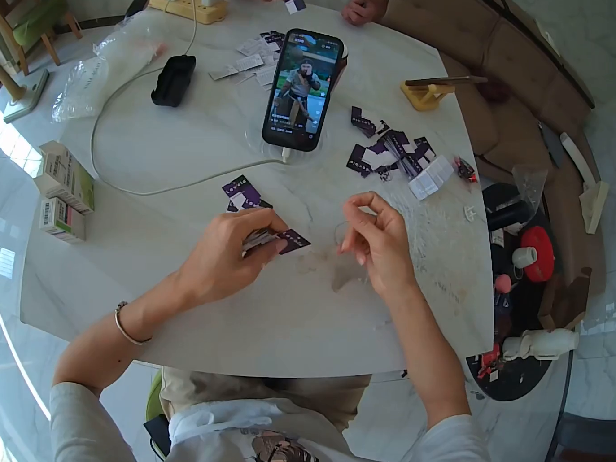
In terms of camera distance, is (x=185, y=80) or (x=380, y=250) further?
(x=185, y=80)

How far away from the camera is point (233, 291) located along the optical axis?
25.9 centimetres

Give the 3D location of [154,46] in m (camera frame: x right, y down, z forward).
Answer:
(-0.278, -0.330, 0.355)

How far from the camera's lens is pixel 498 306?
0.71m

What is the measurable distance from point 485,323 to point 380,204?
330 mm

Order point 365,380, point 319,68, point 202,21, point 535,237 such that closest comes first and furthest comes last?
1. point 319,68
2. point 202,21
3. point 365,380
4. point 535,237

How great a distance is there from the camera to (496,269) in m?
0.92

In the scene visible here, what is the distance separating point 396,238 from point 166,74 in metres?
0.43

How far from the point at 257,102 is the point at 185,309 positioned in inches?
12.98

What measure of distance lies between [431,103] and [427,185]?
228 millimetres

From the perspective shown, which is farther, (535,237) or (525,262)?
(535,237)

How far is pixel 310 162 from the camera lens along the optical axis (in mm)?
397

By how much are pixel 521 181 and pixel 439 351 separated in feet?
3.14

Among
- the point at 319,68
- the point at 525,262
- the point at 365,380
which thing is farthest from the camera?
the point at 525,262

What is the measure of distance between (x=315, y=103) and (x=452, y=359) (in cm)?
40.5

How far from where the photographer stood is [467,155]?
505mm

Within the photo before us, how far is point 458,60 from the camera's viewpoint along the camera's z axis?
4.549 ft

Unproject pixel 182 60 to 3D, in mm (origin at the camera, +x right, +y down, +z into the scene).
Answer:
(-214, -288, 366)

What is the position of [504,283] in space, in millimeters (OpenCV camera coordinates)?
(673, 185, 754)

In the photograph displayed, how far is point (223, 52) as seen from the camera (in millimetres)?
416

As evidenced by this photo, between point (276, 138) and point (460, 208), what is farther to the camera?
point (460, 208)

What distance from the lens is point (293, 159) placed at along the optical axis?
39.1 cm

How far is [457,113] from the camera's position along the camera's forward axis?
55.6 centimetres
